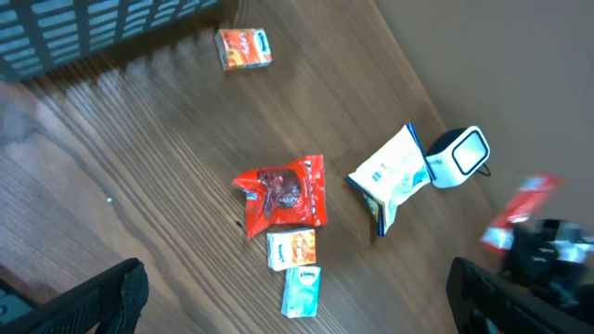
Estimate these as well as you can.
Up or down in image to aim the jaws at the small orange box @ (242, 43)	up
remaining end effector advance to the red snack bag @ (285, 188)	299 mm
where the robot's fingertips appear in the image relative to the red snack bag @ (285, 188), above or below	below
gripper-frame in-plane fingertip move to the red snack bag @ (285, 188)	left: 17 mm / down: 142 mm
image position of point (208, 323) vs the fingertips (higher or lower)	lower
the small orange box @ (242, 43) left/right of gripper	left
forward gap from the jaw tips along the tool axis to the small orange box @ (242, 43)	401 mm
